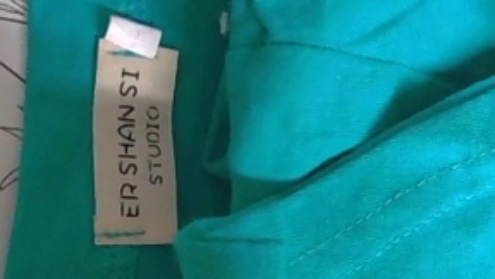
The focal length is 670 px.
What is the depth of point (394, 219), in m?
0.144
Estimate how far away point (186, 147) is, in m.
0.137
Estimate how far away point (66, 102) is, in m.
0.127
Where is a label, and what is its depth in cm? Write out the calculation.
Position in the image: (134, 140)
Endpoints: (134, 244), (136, 58)
Apparent size = sqrt((136 - 134)^2 + (244 - 58)^2) = 186 px
Real size: about 3.6 cm
Distance = focal length * real size / apparent size = 670 * 3.6 / 186 = 13.0 cm
